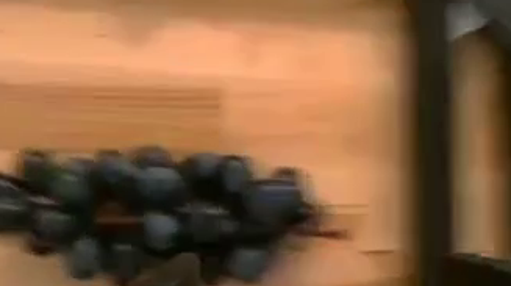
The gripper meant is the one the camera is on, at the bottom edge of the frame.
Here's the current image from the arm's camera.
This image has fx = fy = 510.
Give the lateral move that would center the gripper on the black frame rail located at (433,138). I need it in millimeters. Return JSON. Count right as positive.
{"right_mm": 70}
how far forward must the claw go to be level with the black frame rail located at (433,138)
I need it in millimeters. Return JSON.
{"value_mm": 159}
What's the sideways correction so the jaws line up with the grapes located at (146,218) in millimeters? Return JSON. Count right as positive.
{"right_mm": -72}
